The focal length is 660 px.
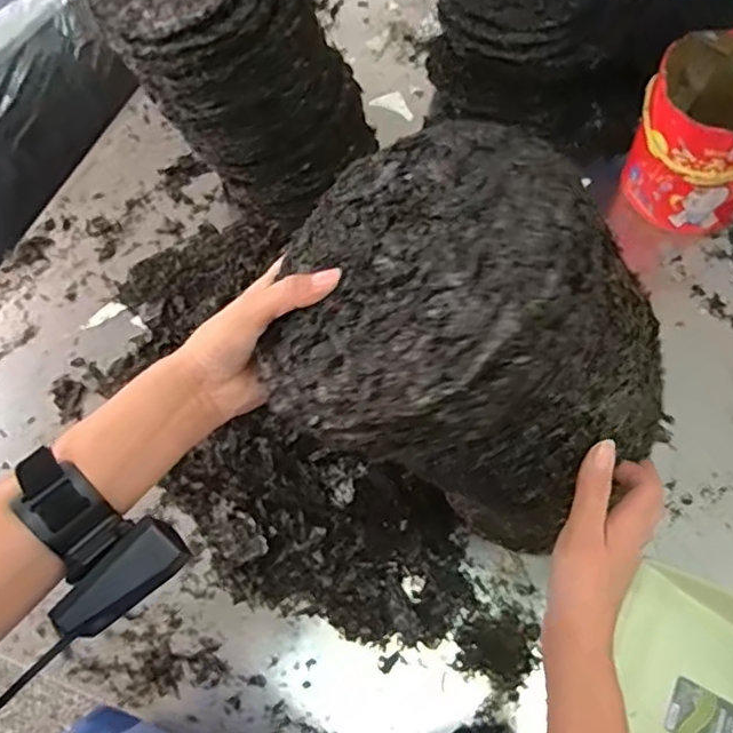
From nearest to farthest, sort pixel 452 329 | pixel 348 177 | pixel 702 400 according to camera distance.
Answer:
1. pixel 452 329
2. pixel 348 177
3. pixel 702 400

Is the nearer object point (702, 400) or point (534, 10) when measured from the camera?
point (702, 400)

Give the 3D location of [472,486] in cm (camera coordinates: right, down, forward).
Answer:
(6.7, 7.4, 40.6)

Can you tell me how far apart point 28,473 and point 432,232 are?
0.258 m

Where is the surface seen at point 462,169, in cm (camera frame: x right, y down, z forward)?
(5.5, -11.2, 36.8)

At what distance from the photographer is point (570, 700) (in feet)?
1.140

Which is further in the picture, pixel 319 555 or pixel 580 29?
pixel 580 29

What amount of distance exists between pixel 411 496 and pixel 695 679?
32.2 centimetres

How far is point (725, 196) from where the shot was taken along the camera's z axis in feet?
2.486

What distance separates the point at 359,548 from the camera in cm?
69.1

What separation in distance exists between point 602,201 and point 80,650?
2.735 ft

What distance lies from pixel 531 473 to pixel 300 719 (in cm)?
40.3

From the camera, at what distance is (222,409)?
41.9cm

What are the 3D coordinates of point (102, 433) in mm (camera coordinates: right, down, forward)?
(-147, 37, 388)

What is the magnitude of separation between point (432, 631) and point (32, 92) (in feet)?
3.267

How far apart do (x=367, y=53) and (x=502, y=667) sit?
0.923m

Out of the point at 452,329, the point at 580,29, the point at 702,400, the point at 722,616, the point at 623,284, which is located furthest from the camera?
the point at 580,29

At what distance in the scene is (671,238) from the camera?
0.853m

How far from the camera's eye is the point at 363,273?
382mm

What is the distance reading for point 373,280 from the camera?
0.374m

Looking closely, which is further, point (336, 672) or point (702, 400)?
point (702, 400)

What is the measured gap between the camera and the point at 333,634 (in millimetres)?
677

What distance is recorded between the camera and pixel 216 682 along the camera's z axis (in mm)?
671
